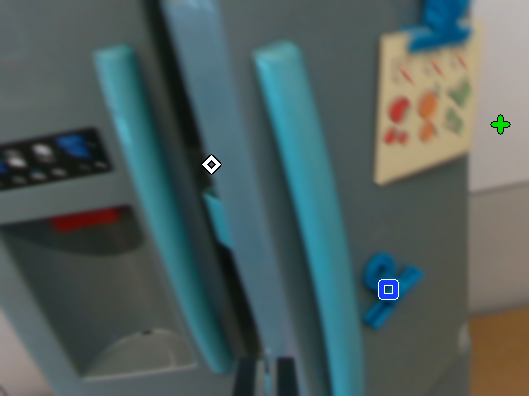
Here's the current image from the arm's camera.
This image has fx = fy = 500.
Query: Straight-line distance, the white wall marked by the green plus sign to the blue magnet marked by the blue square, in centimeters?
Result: 32 centimeters
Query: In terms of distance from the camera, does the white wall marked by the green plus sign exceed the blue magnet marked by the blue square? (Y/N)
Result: Y
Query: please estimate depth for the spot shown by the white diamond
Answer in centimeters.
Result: 26 centimeters
